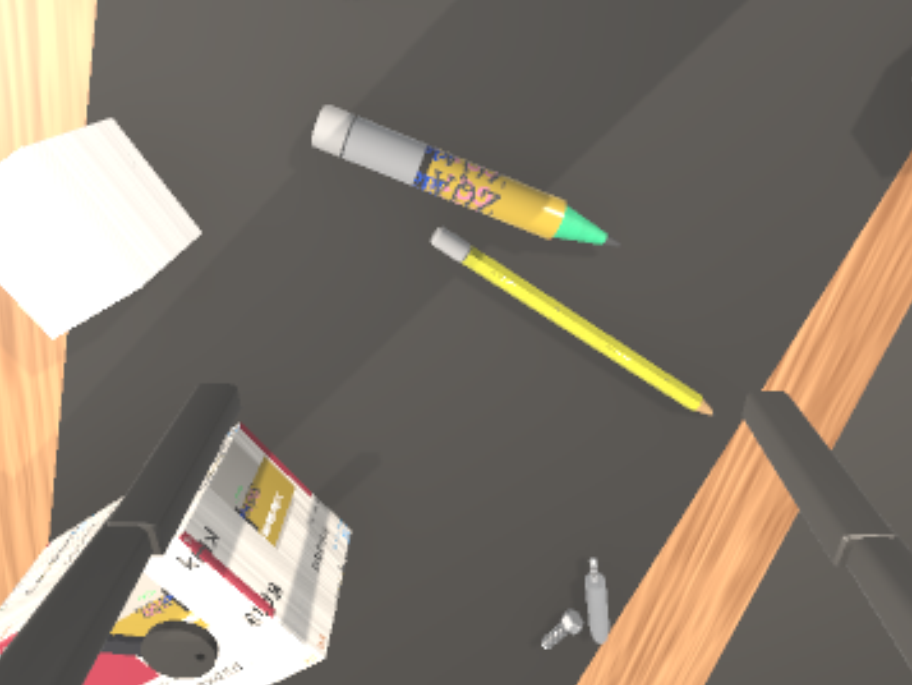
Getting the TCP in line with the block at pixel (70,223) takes 4.8 inches to the left and 0.6 inches up.
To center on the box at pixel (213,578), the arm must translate left.
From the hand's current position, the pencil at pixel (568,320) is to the right.
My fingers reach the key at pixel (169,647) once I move 4.5 inches to the left, 5.6 inches down and 1.5 inches forward.
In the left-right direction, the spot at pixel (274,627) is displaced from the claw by 3.0 inches to the left.
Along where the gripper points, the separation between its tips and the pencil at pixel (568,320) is 4.0 inches.
